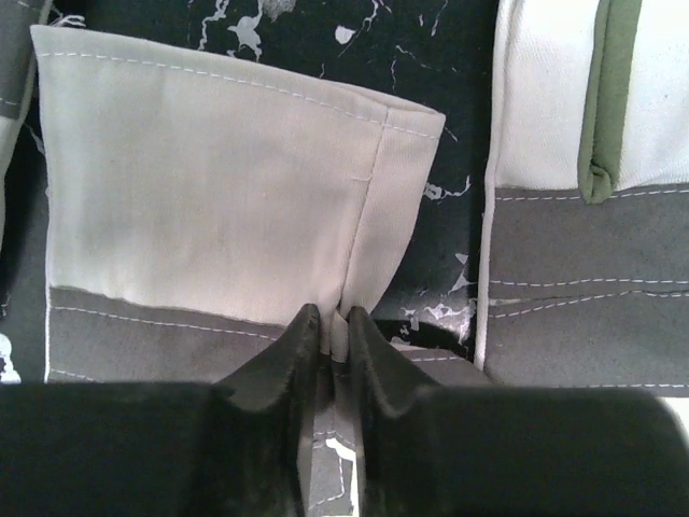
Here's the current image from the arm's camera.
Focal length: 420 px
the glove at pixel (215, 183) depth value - 143 mm.
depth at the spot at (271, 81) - 135 mm.
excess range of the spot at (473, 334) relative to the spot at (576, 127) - 29 mm.
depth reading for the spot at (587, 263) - 138 mm.
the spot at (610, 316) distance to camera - 142 mm.
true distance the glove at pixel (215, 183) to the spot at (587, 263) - 127 mm.
